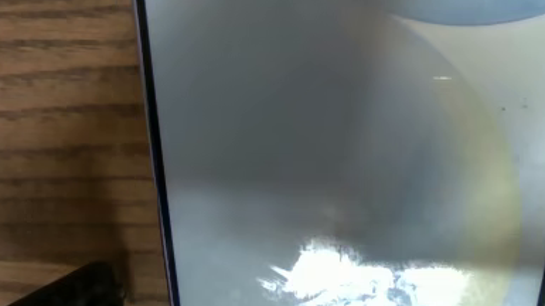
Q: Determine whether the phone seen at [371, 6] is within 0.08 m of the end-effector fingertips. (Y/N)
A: Y
